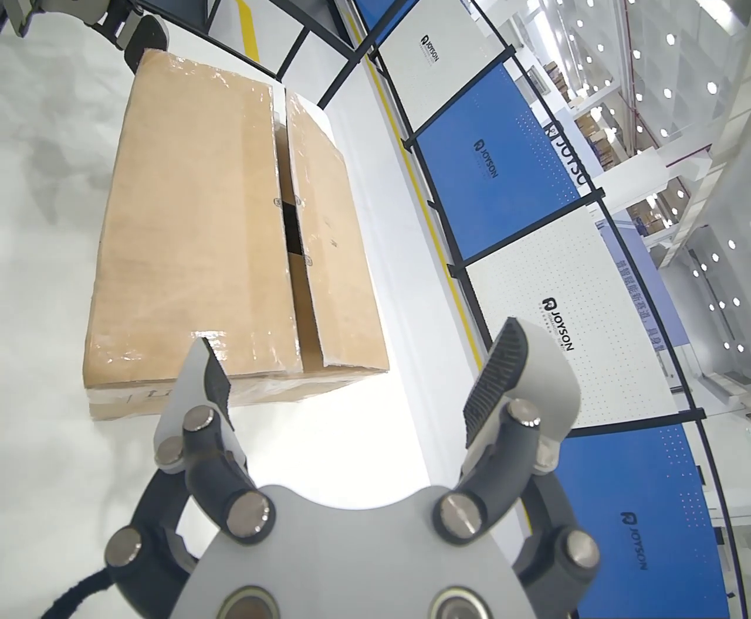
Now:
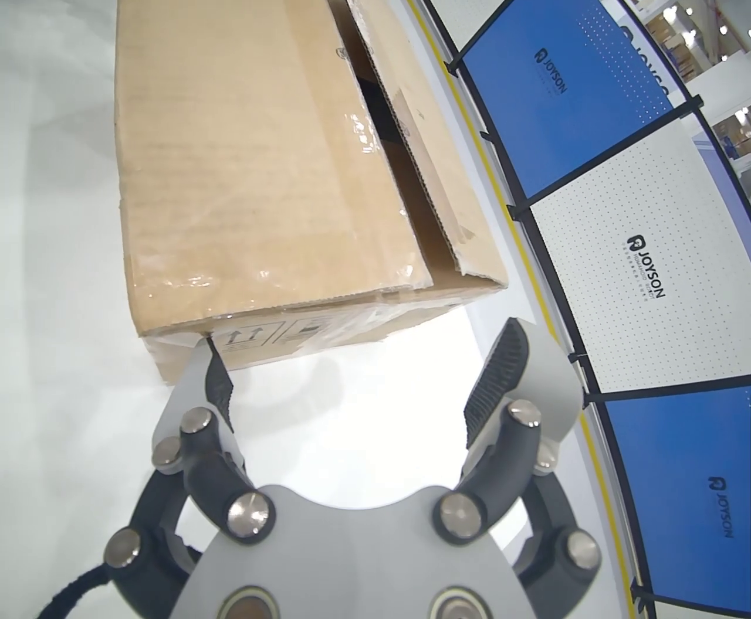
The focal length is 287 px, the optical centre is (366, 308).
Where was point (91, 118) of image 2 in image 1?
[108, 176]
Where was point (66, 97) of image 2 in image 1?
[88, 156]
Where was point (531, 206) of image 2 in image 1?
[467, 267]
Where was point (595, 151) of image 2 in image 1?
[518, 226]
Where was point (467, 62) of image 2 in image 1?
[420, 142]
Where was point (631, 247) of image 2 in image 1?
[545, 307]
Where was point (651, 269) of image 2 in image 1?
[562, 327]
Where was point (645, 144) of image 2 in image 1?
[556, 224]
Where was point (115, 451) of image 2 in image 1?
[99, 436]
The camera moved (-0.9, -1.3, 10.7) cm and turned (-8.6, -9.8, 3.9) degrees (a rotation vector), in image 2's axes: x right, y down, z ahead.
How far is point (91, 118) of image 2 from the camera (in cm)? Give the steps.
Match in image 1: (108, 176)
Lens distortion: too large to triangulate
Estimated depth ~ 25.0 cm
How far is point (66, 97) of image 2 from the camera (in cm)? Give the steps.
Match in image 1: (88, 156)
Lens distortion: too large to triangulate
Estimated depth ~ 24.1 cm
